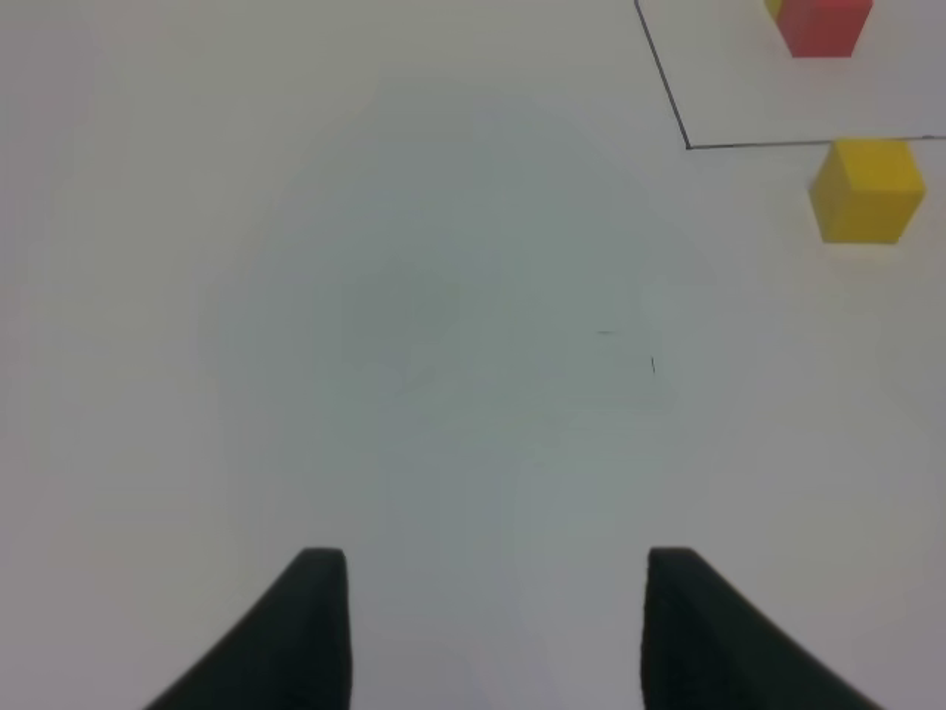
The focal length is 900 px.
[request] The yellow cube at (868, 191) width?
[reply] 5.1 centimeters
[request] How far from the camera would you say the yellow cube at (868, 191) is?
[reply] 38.7 centimeters
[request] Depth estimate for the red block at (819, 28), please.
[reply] 49.7 centimeters
